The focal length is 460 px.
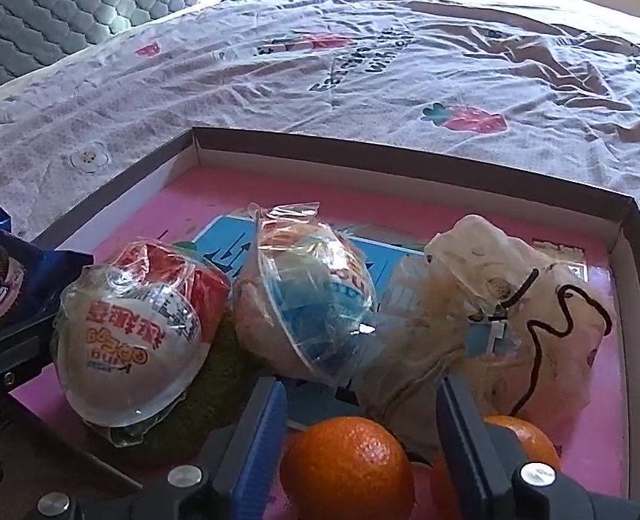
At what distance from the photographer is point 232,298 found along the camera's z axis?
0.511ft

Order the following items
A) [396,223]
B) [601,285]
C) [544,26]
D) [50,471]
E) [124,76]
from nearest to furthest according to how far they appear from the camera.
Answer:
[50,471] → [601,285] → [396,223] → [124,76] → [544,26]

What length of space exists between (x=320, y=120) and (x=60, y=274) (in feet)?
0.904

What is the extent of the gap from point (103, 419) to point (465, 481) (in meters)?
0.103

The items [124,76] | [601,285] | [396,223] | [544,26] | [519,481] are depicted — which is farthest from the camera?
[544,26]

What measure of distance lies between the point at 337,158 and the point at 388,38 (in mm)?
363

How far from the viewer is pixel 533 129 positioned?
35.8cm

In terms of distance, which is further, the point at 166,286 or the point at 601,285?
the point at 601,285

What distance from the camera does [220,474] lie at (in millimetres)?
78

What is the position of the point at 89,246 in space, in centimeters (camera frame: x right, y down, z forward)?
(-14.0, -0.9, 25.1)

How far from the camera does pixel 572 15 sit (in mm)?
863

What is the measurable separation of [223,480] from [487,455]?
52mm

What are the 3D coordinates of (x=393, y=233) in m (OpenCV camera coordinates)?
(0.040, -0.015, 0.247)

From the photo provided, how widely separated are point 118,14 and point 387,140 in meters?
0.814

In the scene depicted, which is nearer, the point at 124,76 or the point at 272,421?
the point at 272,421

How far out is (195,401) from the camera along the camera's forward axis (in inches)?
5.57

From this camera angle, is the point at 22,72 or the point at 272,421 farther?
the point at 22,72

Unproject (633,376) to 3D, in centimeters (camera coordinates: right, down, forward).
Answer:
(12.8, 4.8, 15.1)

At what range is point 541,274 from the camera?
146 millimetres

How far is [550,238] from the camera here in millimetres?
230

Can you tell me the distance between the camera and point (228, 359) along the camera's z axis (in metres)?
0.150

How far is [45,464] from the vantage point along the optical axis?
143 millimetres

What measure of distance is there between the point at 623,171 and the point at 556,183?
130mm
